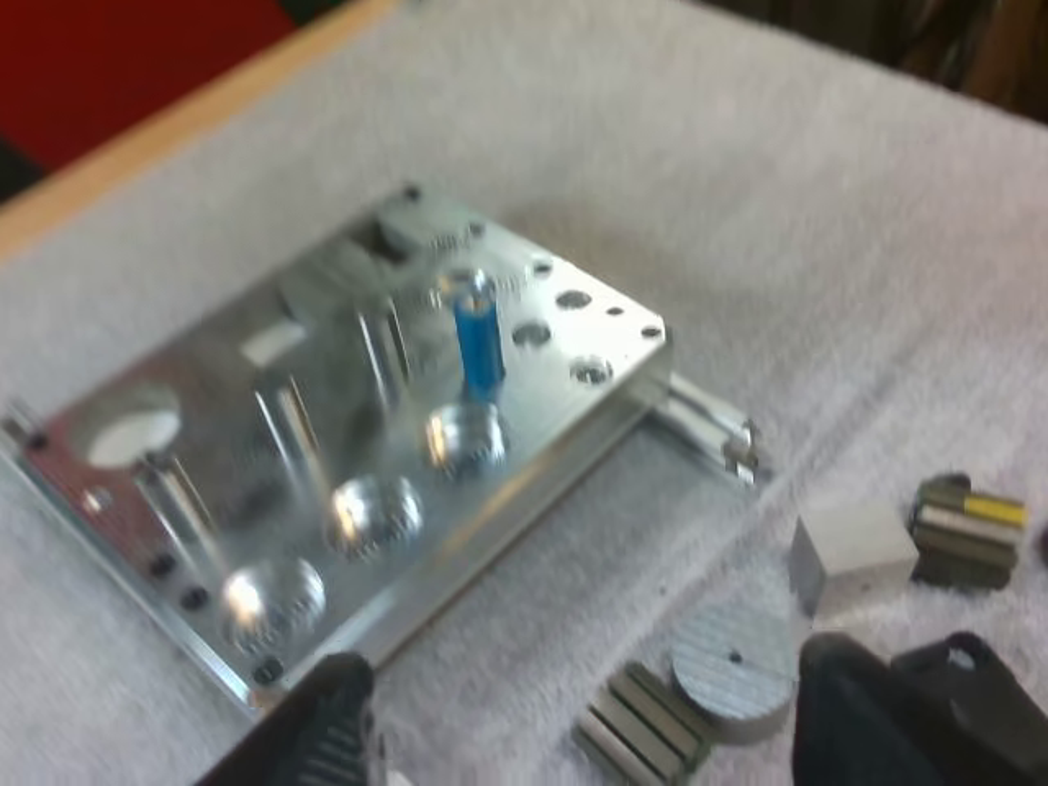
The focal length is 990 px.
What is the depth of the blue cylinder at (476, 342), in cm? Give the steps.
True size ≈ 1.7 cm
Opposite edges: (459, 345), (500, 340)
Apparent size = √((500 − 459)² + (345 − 340)²) = 41 px
Depth = focal length × true size / apparent size = 990 × 1.7 / 41 = 41.0 cm
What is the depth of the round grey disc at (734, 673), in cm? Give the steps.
True size ≈ 5.1 cm
Opposite edges: (734, 605), (734, 742)
Apparent size = 742 − 605 = 137 px
Depth = focal length × true size / apparent size = 990 × 5.1 / 137 = 36.9 cm
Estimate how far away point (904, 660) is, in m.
0.39
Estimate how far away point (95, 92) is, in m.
0.95
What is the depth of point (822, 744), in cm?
9.6
